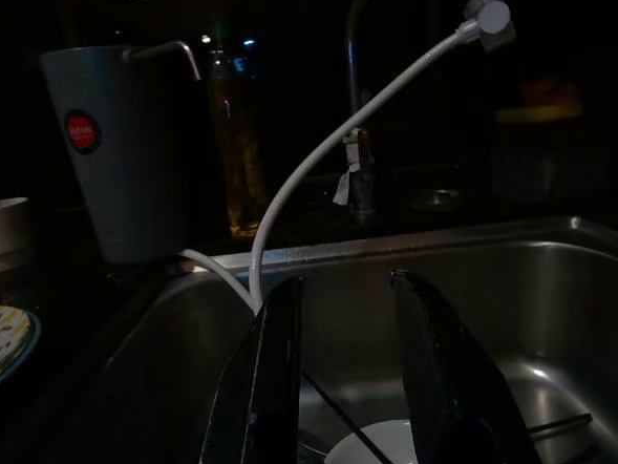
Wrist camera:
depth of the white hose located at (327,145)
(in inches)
17.0
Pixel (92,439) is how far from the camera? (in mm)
321
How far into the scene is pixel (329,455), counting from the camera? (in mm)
437
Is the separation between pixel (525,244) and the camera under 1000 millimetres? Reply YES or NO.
YES
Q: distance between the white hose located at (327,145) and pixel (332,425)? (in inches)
12.6
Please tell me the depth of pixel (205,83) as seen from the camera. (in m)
0.515
